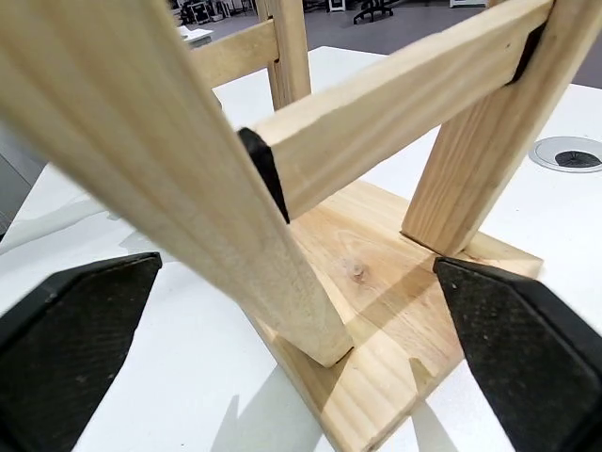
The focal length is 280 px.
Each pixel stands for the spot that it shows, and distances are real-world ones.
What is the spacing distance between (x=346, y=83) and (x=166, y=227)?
54 millimetres

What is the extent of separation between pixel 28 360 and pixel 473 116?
165 mm

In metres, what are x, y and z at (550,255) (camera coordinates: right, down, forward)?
(0.159, 0.008, 0.180)

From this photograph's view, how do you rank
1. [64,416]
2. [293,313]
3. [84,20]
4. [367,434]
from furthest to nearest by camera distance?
[367,434], [293,313], [64,416], [84,20]

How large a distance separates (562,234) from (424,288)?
10.6 centimetres

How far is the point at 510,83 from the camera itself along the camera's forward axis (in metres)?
0.105

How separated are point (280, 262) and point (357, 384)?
0.099 metres

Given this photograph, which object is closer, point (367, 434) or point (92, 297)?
point (92, 297)

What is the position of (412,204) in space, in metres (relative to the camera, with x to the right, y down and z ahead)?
(0.073, -0.025, 0.186)

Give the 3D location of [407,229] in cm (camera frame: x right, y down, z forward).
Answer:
(7.6, -0.9, 20.2)

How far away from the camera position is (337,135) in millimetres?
69

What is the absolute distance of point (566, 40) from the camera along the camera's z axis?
0.086 metres

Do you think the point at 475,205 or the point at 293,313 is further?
the point at 475,205

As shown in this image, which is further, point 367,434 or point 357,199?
point 357,199

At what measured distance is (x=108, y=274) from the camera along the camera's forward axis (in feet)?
0.240

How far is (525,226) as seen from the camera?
20.1cm

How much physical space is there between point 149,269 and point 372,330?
0.394 feet

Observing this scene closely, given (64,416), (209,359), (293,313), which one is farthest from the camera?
(209,359)

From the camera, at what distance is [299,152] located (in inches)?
2.57

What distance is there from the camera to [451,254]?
0.184 metres

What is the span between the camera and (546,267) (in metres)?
0.175

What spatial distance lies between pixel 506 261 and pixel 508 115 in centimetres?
9.9

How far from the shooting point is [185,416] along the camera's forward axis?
0.516 feet
